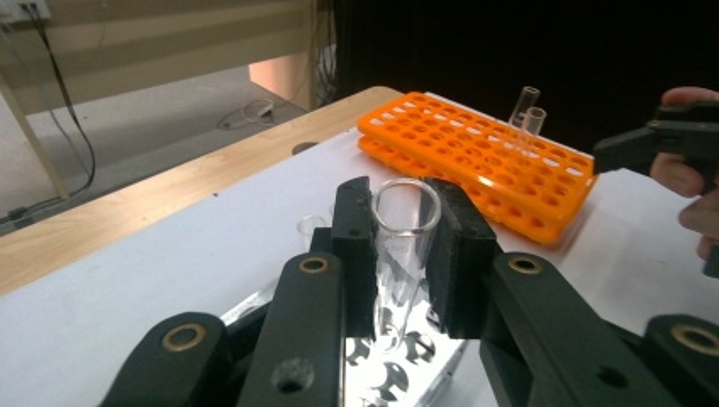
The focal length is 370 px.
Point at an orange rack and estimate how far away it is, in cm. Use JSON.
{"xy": [524, 182], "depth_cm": 34.7}
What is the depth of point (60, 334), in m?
0.253
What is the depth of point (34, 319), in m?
0.261
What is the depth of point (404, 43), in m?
1.330
